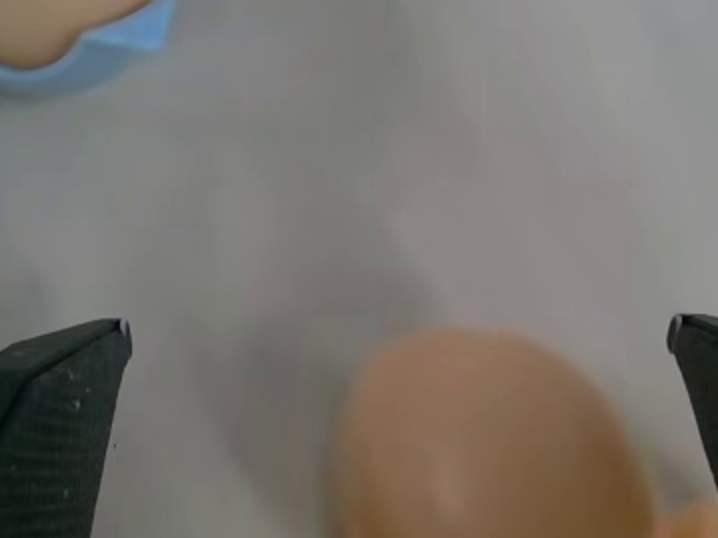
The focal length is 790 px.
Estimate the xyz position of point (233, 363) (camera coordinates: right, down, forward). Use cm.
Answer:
(-2.3, 1.7, 14.3)

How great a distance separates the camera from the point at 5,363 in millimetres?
78

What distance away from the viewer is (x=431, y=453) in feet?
0.38

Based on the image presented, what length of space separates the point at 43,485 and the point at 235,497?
5.6cm

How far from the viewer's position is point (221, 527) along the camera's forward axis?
12.4 cm

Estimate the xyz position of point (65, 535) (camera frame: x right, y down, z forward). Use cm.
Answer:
(-3.0, 2.7, 7.9)

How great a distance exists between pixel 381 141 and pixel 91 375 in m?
0.11

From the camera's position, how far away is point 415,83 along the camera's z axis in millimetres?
192

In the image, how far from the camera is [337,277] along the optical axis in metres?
0.16

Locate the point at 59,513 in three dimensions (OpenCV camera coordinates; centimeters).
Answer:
(-3.0, 2.4, 7.8)

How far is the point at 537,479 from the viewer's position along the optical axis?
0.370 feet

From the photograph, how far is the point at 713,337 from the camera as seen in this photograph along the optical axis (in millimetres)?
95

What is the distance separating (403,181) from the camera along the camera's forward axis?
179mm

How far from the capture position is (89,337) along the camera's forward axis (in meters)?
0.09
